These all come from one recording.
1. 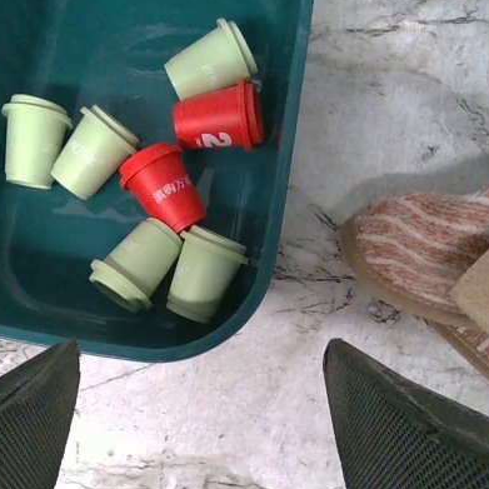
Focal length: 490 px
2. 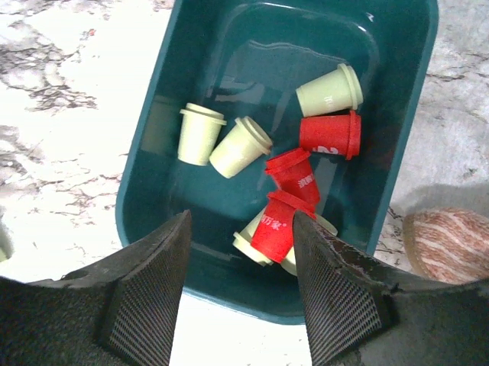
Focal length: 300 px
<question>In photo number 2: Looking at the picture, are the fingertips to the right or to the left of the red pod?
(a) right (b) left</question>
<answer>(b)</answer>
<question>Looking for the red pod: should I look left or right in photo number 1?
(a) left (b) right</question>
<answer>(a)</answer>
